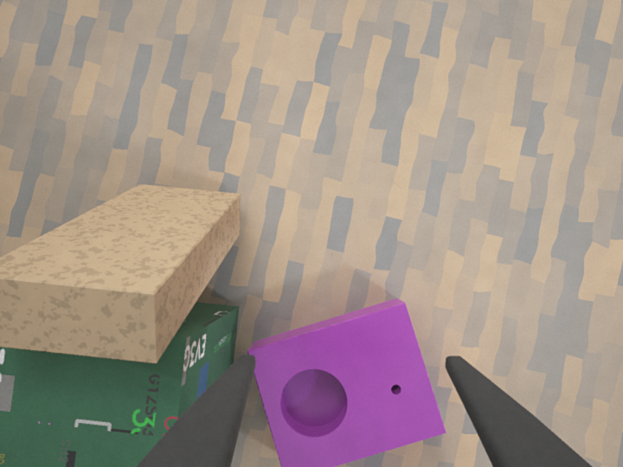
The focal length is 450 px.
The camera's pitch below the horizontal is 87°.
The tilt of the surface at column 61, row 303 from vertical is 68°.
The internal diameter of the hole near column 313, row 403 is 30 millimeters.
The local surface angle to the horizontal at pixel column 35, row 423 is 0°.
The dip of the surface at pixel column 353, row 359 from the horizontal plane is 0°.
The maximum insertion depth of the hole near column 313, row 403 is 13 millimeters.
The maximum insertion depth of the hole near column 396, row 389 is 7 millimeters.
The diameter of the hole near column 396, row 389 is 4 millimeters.
